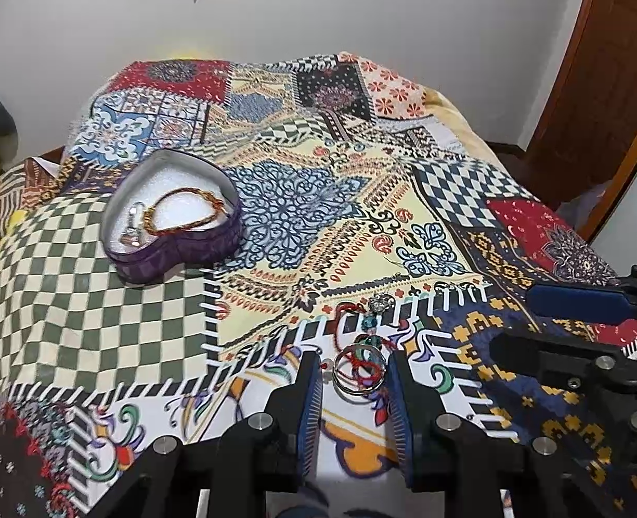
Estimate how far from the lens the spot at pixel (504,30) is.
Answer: 1.185m
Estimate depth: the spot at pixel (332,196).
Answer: 0.244m
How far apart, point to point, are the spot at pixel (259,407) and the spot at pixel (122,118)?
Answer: 0.485m
